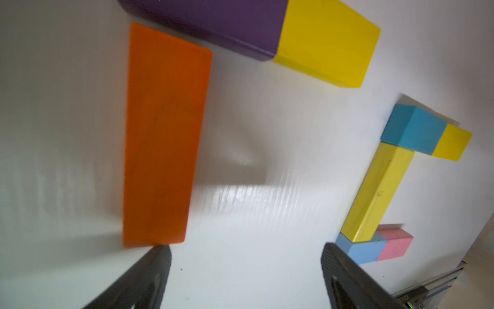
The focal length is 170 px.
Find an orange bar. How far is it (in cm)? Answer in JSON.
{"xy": [163, 133], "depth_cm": 7.3}
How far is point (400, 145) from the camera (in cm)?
13.7
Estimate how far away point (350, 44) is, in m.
0.09
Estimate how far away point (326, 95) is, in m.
0.11
